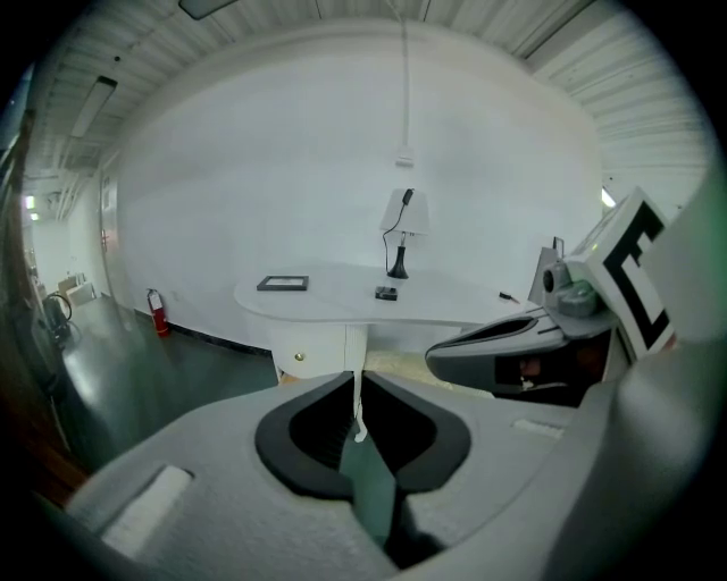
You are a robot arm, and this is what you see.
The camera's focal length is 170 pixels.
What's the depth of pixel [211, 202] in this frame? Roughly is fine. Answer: 82 centimeters
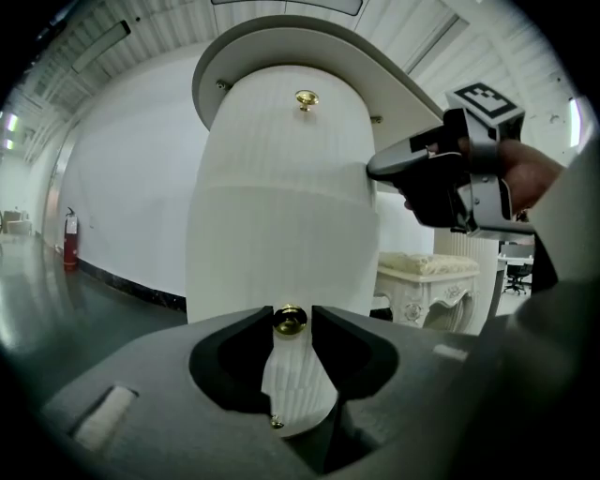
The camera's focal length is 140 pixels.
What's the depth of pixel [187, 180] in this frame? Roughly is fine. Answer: 58 centimeters
